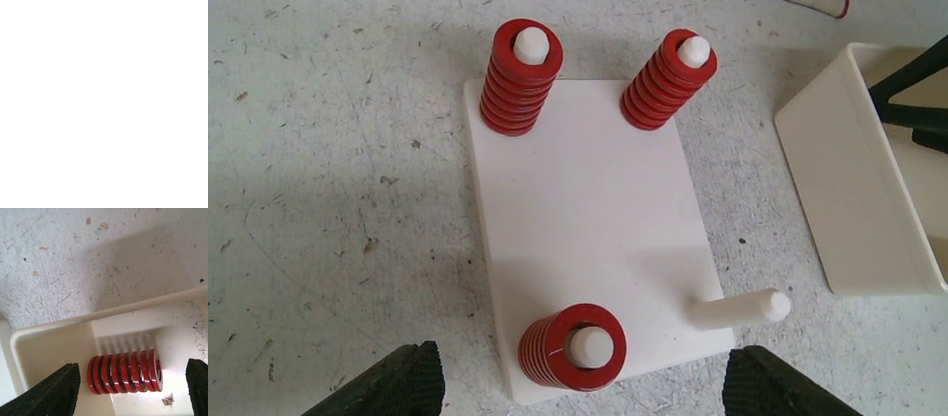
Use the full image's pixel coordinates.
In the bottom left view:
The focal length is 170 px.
Operator: The red spring @ (125, 374): how do the jaws need to move on all three axes to get there, in inches?
Robot: Roughly 0.1 in to the left, 0.8 in down and 0.6 in forward.
